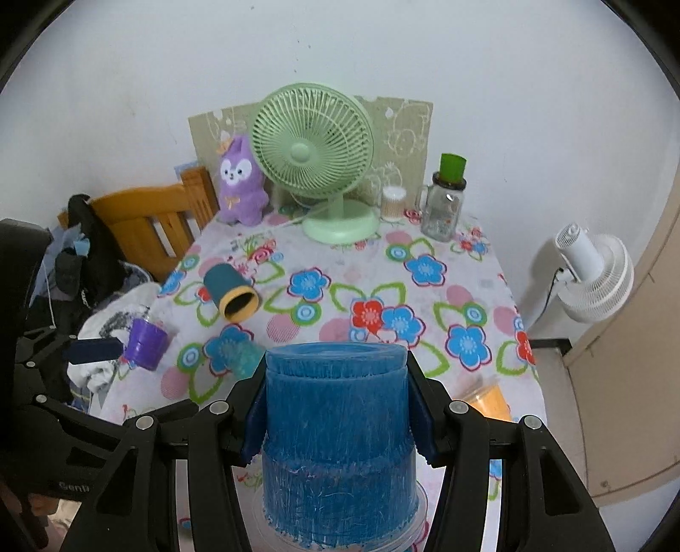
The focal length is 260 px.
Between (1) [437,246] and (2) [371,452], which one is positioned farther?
(1) [437,246]

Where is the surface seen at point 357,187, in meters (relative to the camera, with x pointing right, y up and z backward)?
(0.049, 0.262, -0.625)

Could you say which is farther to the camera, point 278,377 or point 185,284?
point 185,284

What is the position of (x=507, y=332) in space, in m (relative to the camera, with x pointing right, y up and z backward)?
(0.289, -0.072, -0.376)

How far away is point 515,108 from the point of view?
0.40 m

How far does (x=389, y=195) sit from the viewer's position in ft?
1.82

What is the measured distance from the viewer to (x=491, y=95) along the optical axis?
393 millimetres

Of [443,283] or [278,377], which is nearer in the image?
[278,377]

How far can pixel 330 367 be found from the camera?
0.07m

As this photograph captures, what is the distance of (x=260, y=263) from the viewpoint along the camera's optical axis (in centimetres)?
51.3

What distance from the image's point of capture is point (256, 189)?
0.56m

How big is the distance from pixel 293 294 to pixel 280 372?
379mm

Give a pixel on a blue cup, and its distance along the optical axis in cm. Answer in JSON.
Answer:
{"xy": [337, 437], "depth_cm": 6.6}

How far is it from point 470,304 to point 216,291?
1.424 feet

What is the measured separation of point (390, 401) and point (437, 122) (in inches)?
24.27

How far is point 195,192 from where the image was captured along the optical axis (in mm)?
604

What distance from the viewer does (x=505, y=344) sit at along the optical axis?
1.185 feet

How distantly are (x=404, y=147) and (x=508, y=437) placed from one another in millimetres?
618
